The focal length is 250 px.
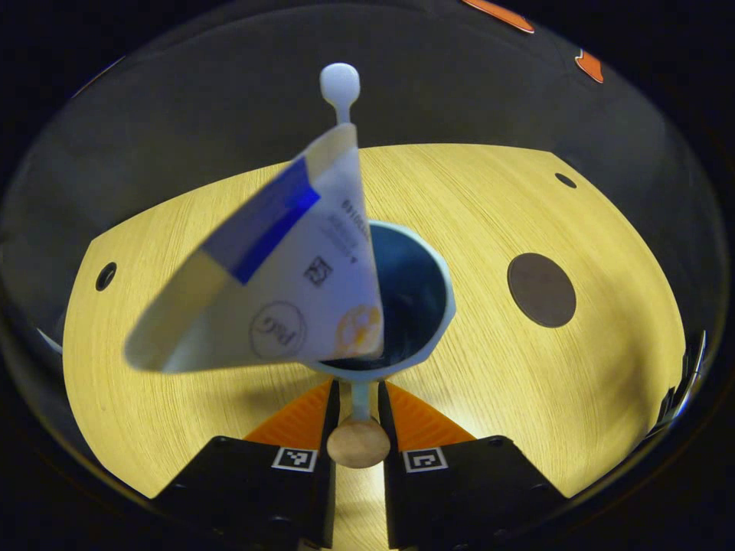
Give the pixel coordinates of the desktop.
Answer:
[556,383]

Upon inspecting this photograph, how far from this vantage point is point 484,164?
388 mm

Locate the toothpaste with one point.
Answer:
(274, 268)

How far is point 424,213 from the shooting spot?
31.8 cm

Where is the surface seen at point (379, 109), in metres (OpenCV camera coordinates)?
(0.022, -0.301, 0.304)

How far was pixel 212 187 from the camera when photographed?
0.337 metres

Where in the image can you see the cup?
(432,305)

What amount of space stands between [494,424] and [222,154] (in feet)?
1.724

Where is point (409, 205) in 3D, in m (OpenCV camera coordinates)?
(0.060, -0.111, 0.327)

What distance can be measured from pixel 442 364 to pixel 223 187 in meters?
0.430

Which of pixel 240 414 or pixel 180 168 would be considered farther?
pixel 180 168

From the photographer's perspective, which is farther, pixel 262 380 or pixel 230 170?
pixel 230 170

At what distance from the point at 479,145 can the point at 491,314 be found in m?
0.431

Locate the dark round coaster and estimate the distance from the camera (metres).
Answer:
(542, 291), 0.247 metres

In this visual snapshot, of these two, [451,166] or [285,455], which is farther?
[451,166]

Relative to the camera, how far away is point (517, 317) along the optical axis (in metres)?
0.232

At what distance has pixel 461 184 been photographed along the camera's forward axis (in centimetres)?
35.3

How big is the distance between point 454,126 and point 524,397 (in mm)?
504

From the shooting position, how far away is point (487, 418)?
17.5 cm

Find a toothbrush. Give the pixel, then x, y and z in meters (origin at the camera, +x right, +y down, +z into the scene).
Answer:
(358, 442), at (-0.003, 0.075, 0.076)

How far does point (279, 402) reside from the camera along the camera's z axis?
7.46 inches

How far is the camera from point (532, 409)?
172mm
